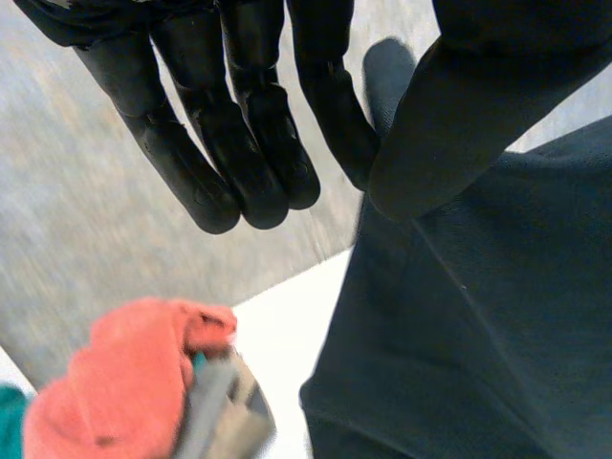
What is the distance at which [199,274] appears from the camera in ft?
2.309

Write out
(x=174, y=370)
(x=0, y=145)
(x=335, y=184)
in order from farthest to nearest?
(x=335, y=184) > (x=0, y=145) > (x=174, y=370)

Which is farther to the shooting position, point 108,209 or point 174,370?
point 108,209

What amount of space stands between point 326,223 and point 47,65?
53.1 centimetres

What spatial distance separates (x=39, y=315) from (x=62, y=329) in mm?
43

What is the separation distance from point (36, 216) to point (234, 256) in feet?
1.070

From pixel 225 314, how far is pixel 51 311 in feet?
1.154

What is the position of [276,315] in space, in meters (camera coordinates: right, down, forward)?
(-0.053, 0.146, 0.665)

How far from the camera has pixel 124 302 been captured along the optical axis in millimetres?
669

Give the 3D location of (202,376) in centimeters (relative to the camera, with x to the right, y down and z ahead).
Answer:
(-12.0, 16.5, 42.8)

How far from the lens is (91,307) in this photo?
0.652 metres

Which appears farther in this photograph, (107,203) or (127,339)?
(107,203)

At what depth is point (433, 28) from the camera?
2.497 ft

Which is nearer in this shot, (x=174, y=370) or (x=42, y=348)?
(x=174, y=370)

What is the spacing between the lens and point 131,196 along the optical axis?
2.073 feet

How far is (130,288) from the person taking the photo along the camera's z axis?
666mm

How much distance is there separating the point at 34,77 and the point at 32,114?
0.173 feet

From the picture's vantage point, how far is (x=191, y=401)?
39.1 cm

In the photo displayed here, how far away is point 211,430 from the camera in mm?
365

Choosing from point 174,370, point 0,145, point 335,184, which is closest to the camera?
point 174,370

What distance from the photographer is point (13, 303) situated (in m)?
0.610

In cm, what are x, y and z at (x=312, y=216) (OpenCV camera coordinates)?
(1.1, -3.2, 75.7)

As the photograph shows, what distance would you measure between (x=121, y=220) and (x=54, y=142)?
15.4 centimetres
